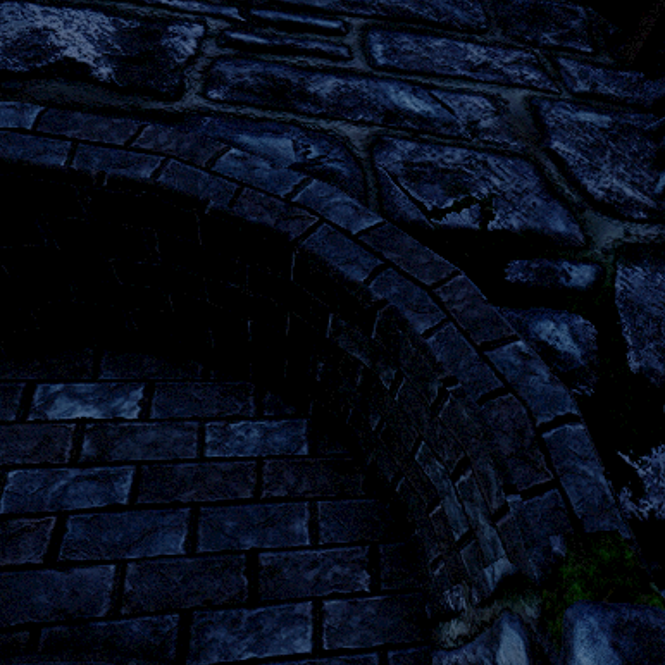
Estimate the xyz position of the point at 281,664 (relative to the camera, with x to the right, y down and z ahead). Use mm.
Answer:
(-165, 1187, 2080)

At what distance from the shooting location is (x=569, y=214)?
2.07 meters

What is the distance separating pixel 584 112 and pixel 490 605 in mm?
2190

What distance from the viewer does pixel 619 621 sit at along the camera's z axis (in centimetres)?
118

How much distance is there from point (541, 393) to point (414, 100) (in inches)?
57.8

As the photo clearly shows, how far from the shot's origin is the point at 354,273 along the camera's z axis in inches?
66.0

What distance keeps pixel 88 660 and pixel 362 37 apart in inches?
106

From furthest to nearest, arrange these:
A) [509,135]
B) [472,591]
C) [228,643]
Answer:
[509,135], [228,643], [472,591]

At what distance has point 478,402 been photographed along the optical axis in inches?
58.3

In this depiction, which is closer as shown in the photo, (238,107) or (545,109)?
(238,107)

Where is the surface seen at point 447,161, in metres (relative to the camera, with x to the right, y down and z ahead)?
(0.47, -0.69, 2.15)

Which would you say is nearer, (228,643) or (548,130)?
(228,643)

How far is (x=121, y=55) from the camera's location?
2.24 metres

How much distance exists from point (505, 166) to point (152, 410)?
6.03ft

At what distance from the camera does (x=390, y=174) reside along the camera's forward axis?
2063 millimetres

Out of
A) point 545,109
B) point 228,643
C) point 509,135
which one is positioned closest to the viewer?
point 228,643

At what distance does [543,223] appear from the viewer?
2.02 metres

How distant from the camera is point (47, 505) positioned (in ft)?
7.56

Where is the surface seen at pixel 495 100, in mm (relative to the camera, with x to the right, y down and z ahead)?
(759, -1074, 2425)

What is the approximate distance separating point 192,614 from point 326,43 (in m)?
2.41

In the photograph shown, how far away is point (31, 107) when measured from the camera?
6.22 ft

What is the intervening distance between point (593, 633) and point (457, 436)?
1.95 ft

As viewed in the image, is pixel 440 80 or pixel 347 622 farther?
pixel 440 80
